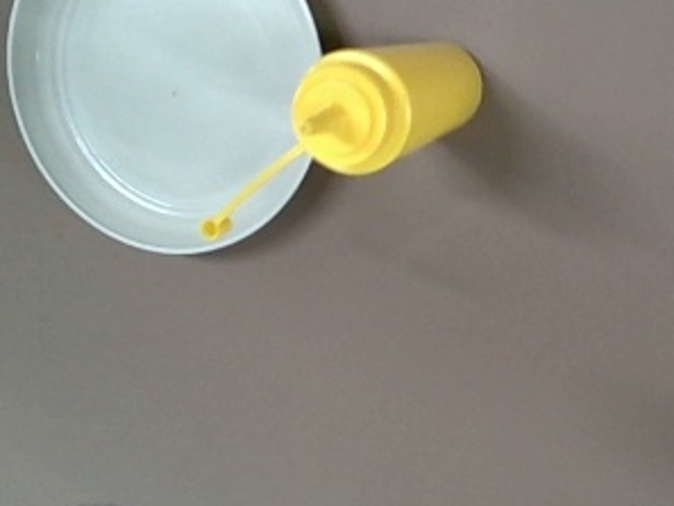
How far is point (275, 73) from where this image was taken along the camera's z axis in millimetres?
492

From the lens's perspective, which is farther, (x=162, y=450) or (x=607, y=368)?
(x=162, y=450)

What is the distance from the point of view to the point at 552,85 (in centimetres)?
43.8

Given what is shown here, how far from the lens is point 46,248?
59.6 cm

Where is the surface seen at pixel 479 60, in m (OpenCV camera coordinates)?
(0.075, -0.101, 0.450)

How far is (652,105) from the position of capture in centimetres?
42.1

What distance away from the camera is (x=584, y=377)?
47.2cm

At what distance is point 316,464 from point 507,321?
159mm

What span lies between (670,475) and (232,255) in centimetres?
28.3

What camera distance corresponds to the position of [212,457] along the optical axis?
0.59m

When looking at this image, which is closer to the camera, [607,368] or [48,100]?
[607,368]

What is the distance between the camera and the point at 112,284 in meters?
0.58

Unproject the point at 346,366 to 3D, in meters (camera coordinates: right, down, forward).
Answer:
(0.007, 0.067, 0.530)

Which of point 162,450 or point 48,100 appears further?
point 162,450

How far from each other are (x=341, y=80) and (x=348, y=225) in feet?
0.60

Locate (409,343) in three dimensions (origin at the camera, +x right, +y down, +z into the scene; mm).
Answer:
(43, 52, 510)

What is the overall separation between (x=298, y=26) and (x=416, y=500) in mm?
287

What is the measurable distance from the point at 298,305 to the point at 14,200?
20.7 centimetres

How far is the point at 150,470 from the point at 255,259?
17.5cm

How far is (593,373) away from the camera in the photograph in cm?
47.0

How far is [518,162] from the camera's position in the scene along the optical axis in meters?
0.46

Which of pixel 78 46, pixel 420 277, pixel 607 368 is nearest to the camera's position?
pixel 607 368

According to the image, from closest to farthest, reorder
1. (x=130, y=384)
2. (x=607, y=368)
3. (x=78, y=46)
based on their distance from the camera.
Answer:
1. (x=607, y=368)
2. (x=78, y=46)
3. (x=130, y=384)
